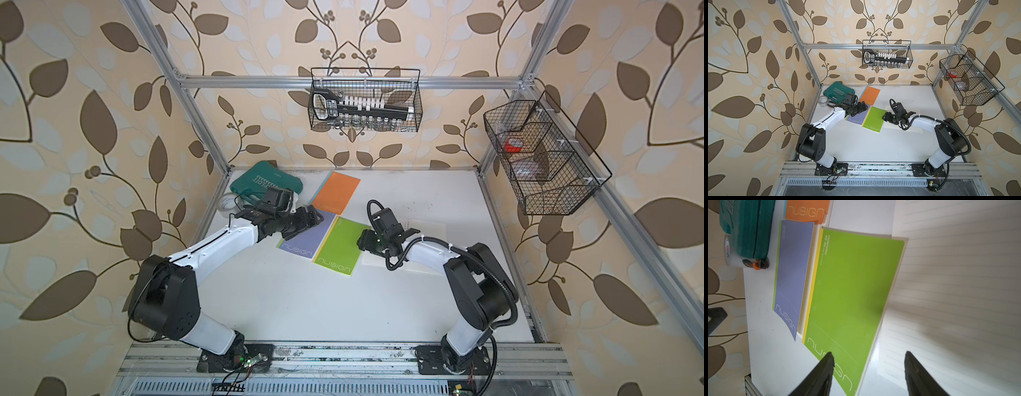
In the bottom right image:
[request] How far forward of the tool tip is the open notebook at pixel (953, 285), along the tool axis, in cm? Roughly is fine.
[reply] 4 centimeters.
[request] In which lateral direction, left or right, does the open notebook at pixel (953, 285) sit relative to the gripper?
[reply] Right.
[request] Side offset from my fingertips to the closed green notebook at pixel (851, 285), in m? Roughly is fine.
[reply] 0.02 meters left.
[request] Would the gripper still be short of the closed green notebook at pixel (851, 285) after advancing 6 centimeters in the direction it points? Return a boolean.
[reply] True
